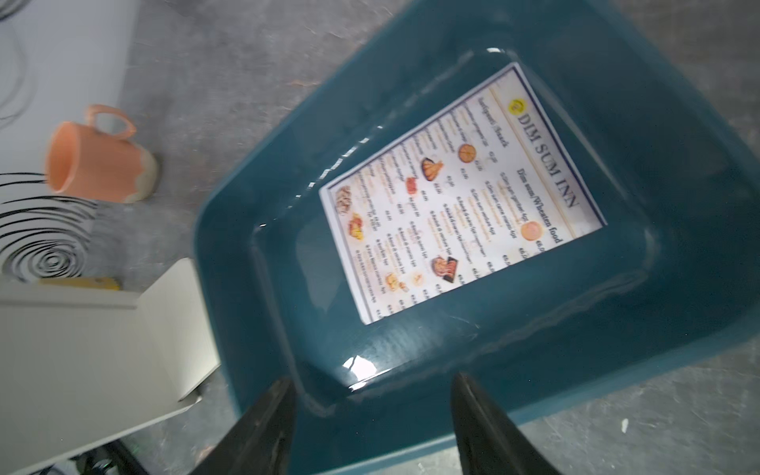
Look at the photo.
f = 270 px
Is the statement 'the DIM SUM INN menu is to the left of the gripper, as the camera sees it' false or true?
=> false
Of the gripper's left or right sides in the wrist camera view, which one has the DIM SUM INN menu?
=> right
